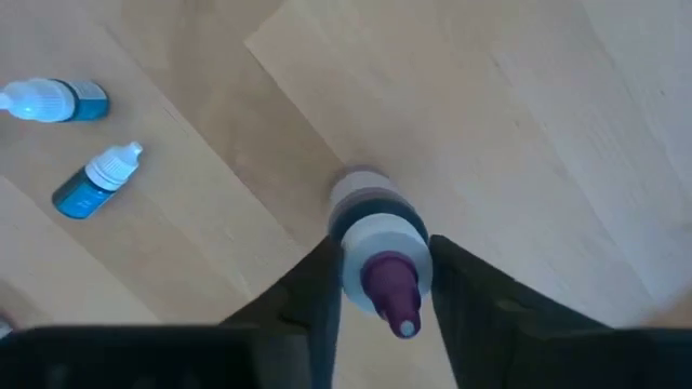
Looking at the picture, what's the actual width of the purple nozzle? (Unit: millimeters) Roughly is fine. Reply in plain English.
Best guess: 12 mm.
How long is the purple nozzle physically? (Unit: millimeters) Roughly is fine. Reply in plain English.
21 mm or so.
From where this photo was taken, how far away is the purple nozzle? (Unit: millimeters) Roughly is fine. Reply in plain English.
Depth: 83 mm.
